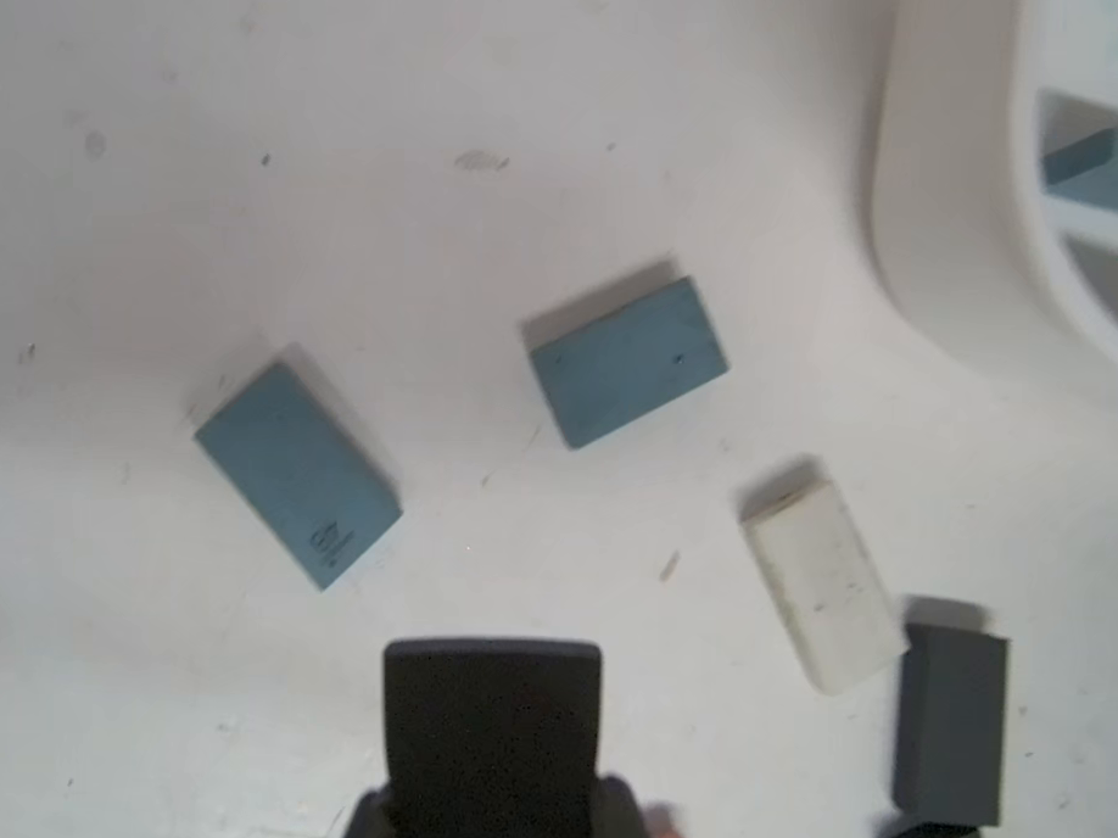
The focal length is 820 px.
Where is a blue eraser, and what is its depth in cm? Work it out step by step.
Position in the image: (283, 451)
Edges: (236, 397), (364, 550)
Span in pixels = sqrt((364 - 236)**2 + (550 - 397)**2) = 199 px
Physical span ~ 4.3 cm
Distance = focal length * physical span / span in pixels = 820 * 4.3 / 199 = 17.7 cm
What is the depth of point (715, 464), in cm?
21.1
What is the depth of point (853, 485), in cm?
21.6
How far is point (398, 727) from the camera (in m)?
0.093
